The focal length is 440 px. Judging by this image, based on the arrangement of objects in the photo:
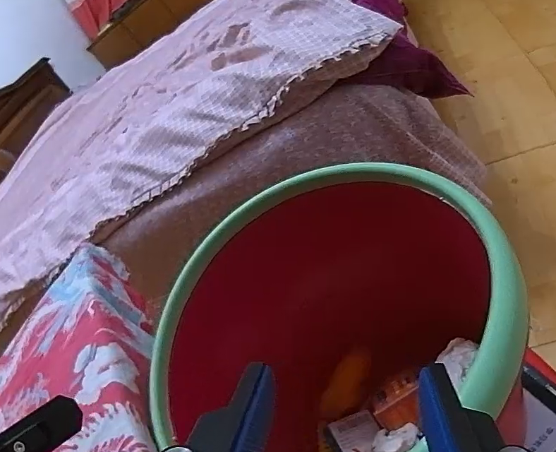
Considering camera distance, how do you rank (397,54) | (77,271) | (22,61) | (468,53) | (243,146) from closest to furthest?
(77,271) < (397,54) < (243,146) < (468,53) < (22,61)

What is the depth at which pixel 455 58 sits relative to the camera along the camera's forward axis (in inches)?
52.89

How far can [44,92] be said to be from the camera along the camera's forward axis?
2547 millimetres

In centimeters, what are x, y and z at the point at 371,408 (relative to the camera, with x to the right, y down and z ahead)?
(8.9, 18.1, 40.0)

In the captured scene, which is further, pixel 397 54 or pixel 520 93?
pixel 520 93

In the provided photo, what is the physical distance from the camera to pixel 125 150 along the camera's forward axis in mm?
815

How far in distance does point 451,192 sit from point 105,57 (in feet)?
11.525

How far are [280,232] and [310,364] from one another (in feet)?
0.436

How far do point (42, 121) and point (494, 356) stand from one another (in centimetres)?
288.0

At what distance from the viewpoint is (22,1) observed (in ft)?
8.392

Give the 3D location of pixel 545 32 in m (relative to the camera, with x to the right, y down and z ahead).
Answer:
(0.876, -0.690, 1.183)

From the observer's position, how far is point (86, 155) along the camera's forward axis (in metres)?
1.277

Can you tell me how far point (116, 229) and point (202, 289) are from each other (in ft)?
1.730

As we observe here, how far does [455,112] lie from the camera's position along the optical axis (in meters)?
1.139

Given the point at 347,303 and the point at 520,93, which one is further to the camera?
the point at 520,93

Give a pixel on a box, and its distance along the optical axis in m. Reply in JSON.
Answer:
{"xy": [550, 414], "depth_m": 0.311}

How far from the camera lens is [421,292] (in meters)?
0.342

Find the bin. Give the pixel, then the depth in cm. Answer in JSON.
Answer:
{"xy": [507, 273], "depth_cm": 17.3}

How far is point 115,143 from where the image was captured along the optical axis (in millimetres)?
960
